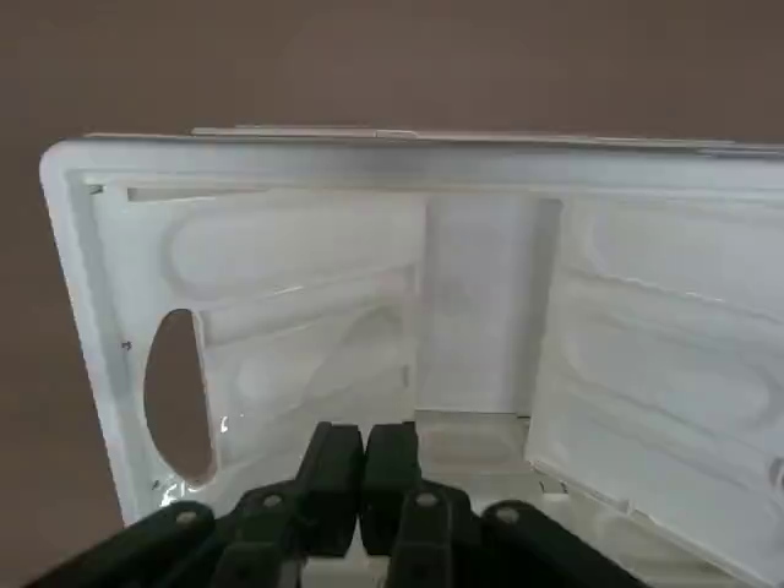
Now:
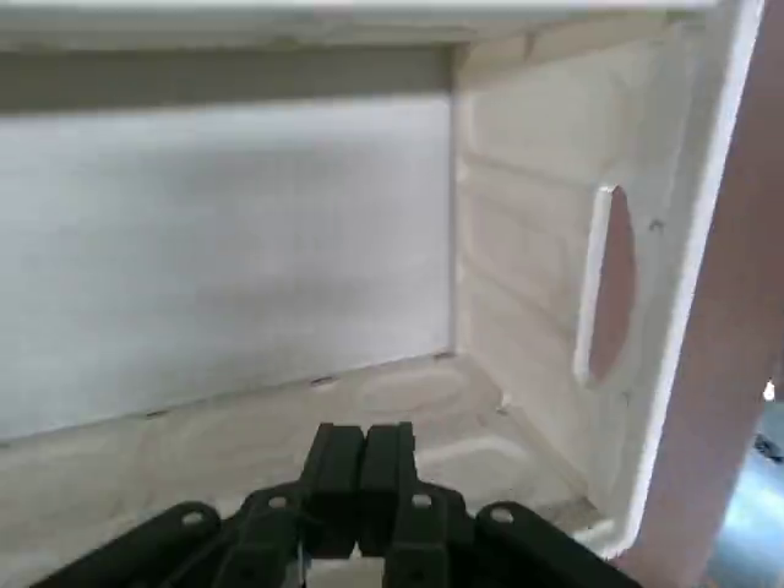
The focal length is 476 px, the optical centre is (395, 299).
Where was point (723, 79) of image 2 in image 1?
out of view
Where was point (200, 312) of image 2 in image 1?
[455, 346]
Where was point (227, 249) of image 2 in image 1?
[489, 301]
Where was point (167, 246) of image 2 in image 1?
[446, 292]
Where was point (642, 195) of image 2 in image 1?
out of view
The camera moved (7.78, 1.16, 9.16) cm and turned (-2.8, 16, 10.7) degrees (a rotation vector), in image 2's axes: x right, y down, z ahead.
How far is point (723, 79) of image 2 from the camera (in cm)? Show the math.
Match in image 1: out of view, so can't triangulate
Depth ~ 16.4 cm
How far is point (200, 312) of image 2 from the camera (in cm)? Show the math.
Match in image 1: (455, 346)
Lens distortion: small
Corrected for the turn = (455, 346) rotated by (2.8, -16, -10.7) degrees = (327, 323)
Parallax in x = 327 - 200 = 127 px
Pixels from centre = 327 - 395 = -68 px
Depth = (focal length * move right - pixels from centre * move ahead) / parallax = (476 * 7.78 - (-68) * 9.16) / 127 = (3703.28 - (-622.88)) / 127 = 4326.16 / 127 = 34.1 cm
